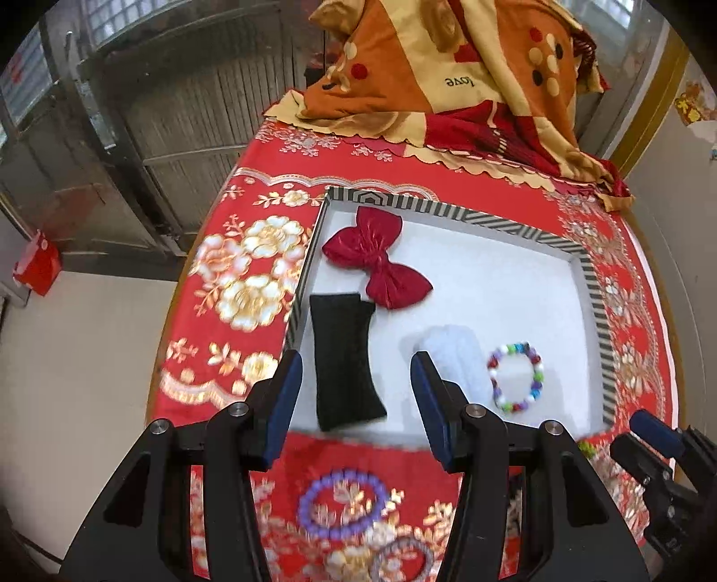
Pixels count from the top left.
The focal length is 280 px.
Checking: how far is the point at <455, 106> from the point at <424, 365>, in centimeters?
46.6 cm

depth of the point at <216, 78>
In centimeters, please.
48.7 cm

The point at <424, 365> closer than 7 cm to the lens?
no

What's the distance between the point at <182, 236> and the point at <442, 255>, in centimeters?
125.0 cm

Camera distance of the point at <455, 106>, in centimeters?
37.6 cm

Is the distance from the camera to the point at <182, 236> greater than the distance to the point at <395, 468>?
yes

